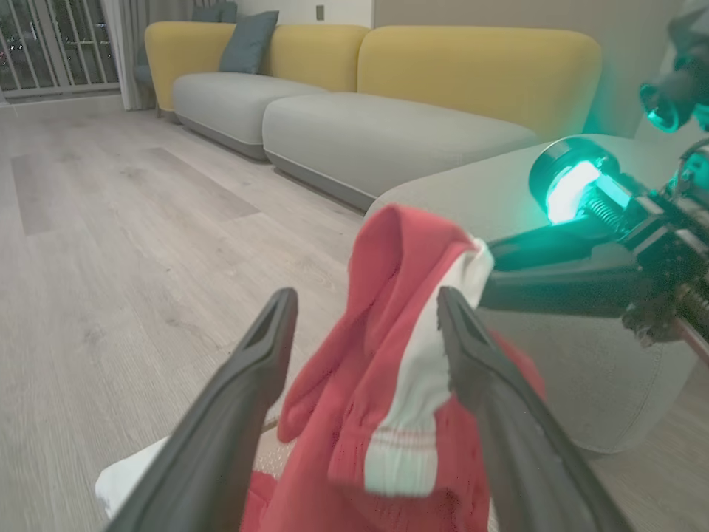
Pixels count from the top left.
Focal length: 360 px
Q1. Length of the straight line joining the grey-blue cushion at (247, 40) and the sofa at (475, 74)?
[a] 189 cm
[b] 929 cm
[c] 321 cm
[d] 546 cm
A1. [a] 189 cm

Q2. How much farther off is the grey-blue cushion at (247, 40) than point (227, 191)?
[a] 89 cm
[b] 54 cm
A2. [a] 89 cm

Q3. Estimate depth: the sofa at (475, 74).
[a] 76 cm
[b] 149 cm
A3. [b] 149 cm

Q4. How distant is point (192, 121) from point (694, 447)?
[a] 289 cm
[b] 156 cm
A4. [a] 289 cm

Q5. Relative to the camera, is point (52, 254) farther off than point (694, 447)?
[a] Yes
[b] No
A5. [a] Yes

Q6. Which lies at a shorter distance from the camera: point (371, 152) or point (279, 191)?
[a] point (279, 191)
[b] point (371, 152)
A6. [b] point (371, 152)

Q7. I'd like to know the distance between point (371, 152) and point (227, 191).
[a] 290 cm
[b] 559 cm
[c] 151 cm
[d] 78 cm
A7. [d] 78 cm

